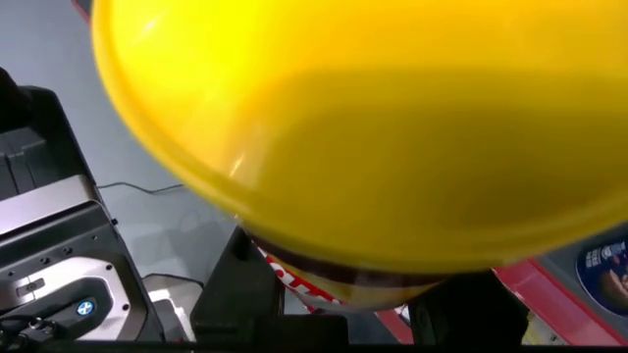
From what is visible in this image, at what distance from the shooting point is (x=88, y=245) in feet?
1.613

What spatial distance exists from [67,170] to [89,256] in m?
0.139

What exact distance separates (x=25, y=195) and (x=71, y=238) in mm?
86

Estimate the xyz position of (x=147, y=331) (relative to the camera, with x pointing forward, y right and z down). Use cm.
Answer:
(50.5, -26.0, 24.3)

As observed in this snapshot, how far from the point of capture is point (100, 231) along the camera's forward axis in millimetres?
507

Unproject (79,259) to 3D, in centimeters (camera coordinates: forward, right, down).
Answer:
(47.9, -34.8, 12.2)

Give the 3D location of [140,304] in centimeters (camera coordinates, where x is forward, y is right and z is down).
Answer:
(50.8, -27.2, 20.1)

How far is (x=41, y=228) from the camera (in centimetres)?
46.5

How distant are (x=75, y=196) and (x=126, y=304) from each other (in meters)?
0.185

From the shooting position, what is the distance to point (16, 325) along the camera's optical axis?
414mm

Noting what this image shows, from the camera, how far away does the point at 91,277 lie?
480 mm

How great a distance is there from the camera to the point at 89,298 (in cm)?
47.3

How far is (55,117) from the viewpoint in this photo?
520mm

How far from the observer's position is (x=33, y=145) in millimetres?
489

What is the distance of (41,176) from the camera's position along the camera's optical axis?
48.0cm

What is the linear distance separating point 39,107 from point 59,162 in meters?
0.100
